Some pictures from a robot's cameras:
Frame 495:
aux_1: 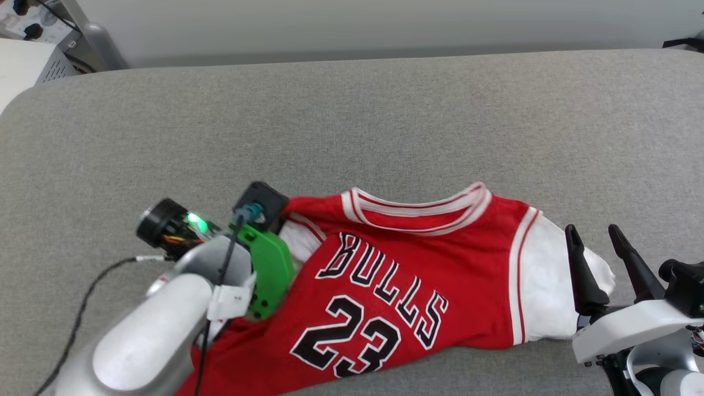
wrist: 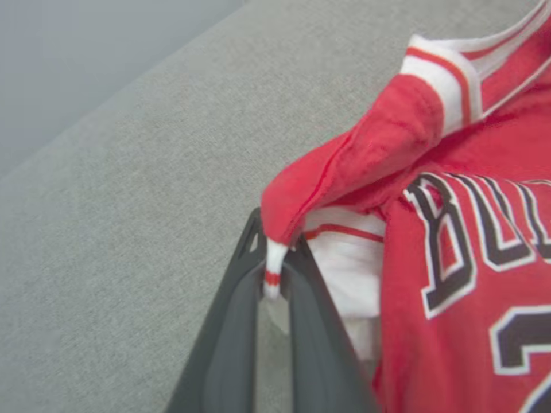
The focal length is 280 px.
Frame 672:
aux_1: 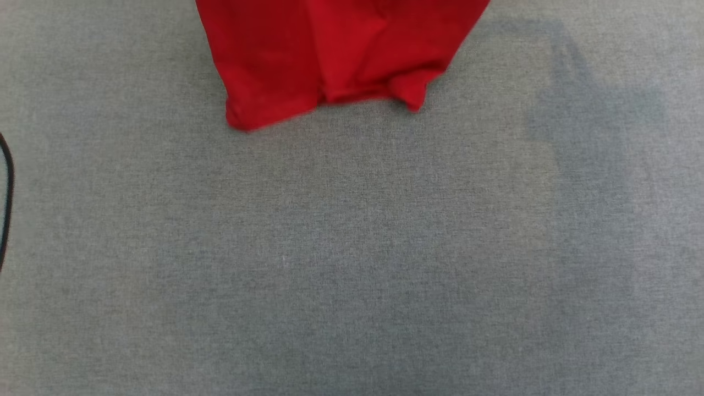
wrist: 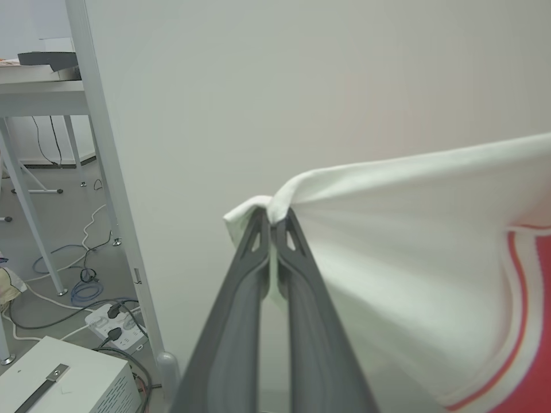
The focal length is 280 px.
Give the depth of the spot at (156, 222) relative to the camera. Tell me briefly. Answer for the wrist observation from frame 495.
Depth: 21.3 cm.
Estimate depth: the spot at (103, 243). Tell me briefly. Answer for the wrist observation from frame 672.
Its depth is about 135.9 cm.
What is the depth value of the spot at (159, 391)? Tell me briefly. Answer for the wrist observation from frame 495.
17.2 cm from the camera.
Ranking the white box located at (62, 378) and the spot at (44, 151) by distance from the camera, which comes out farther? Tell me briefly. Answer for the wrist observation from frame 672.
The spot at (44, 151) is the farther one.
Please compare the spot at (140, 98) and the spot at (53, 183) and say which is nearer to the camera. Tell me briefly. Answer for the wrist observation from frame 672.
Pretty sure it's the spot at (140, 98).
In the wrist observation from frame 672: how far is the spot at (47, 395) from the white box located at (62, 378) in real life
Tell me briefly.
About 3.8 cm.
